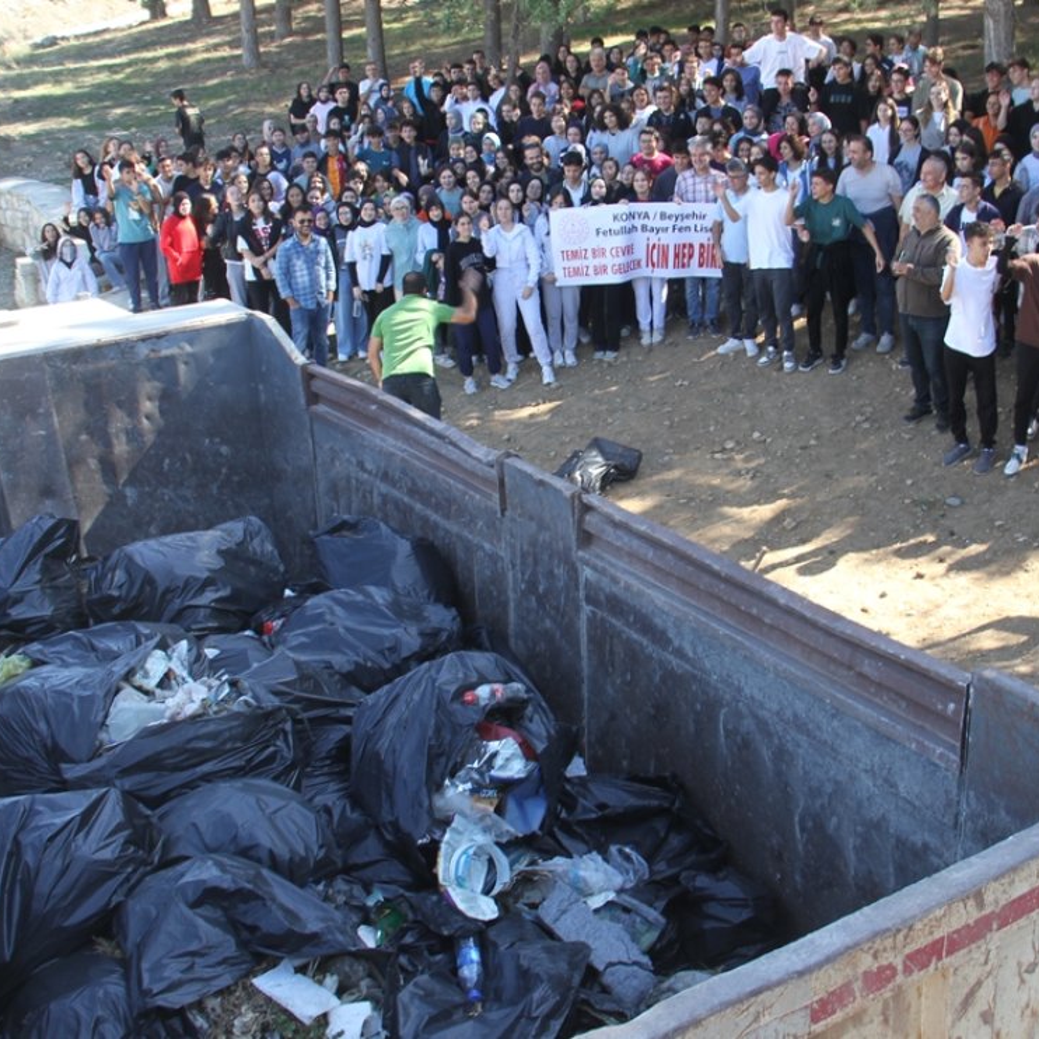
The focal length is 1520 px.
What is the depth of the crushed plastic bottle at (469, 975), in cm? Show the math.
Opposite edges: (467, 936), (471, 1015)
Actual span ≈ 20.8 cm
Span in pixels = √((471 − 467)² + (1015 − 936)²) = 79 px
Distance from the camera = focal length × actual span ÷ span in pixels = 1520 × 20.8 ÷ 79 = 400.2 cm
